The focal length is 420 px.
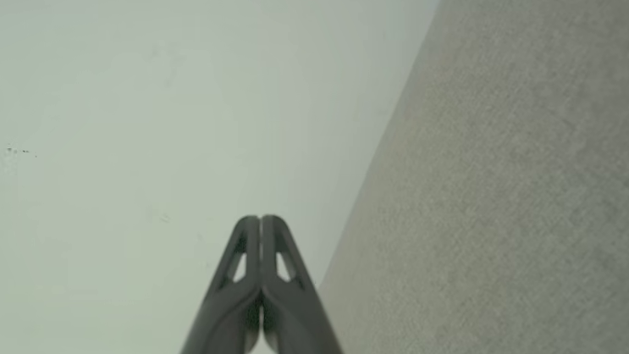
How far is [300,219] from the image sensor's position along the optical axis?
2.442 feet

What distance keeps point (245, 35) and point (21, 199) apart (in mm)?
492

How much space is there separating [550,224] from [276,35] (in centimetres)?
47.4

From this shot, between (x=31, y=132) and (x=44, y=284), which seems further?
(x=44, y=284)

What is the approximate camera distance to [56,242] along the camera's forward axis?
72.6 cm

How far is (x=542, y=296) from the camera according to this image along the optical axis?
0.191 meters

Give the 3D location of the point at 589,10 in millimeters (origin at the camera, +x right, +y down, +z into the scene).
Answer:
(120, -73, 200)

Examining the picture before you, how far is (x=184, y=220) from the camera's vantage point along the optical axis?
728 mm

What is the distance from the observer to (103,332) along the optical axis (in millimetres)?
857

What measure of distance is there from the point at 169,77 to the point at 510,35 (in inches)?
18.78

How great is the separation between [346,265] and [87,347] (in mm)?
767

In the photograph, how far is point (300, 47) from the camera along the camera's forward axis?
0.597 meters

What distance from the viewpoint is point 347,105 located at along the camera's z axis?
647 mm

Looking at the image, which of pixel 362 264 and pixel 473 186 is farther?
pixel 362 264

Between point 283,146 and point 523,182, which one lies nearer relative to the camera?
point 523,182

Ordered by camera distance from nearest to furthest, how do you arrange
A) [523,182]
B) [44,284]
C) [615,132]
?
[615,132] → [523,182] → [44,284]

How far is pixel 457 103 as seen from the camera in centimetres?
29.4

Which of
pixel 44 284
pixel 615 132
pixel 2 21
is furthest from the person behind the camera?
pixel 44 284

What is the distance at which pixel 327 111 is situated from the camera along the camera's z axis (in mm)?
649

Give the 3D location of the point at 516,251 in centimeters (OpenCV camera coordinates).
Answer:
(9.7, 3.6, 21.1)

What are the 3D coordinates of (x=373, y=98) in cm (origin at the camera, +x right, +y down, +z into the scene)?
(8.5, -11.7, 64.5)

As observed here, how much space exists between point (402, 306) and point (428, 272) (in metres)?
0.041

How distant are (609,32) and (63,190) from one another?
74.4cm
